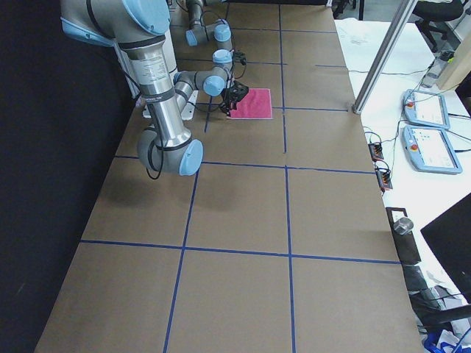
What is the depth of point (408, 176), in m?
1.341
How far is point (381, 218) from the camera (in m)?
1.093
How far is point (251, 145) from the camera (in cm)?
131.3
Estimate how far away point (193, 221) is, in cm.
108.8
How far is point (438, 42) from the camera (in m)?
3.430
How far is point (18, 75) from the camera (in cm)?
77.0
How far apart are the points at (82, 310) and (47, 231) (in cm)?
31.2
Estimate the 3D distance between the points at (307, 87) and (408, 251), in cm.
98.1
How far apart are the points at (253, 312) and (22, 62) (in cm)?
103.6
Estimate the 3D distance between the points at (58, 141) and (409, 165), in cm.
157.6
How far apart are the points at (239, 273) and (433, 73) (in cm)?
172.8
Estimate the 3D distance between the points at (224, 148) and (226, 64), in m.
0.382
